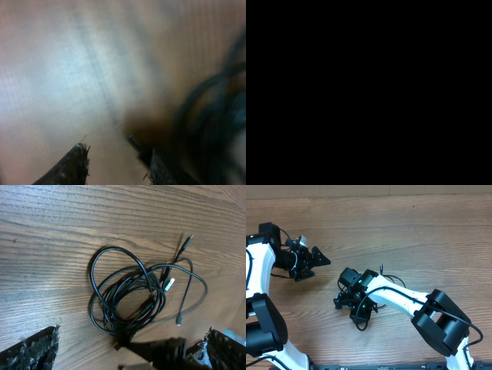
Q: State whether the small connector at x=179, y=321 appears left or right of the gripper.
A: Right
Q: What's the sideways correction so the jaws line up with the dark plug at x=187, y=239 (millimeters)?
A: 104 millimeters right
Q: Report the distance the small connector at x=179, y=321 lies ahead of the fingertips along the gripper's heading. Use millimeters.
A: 290 millimeters
Q: How much does the wrist need to advance for the fingertips to be even with the dark plug at x=187, y=239 (millimeters)?
A: 257 millimeters
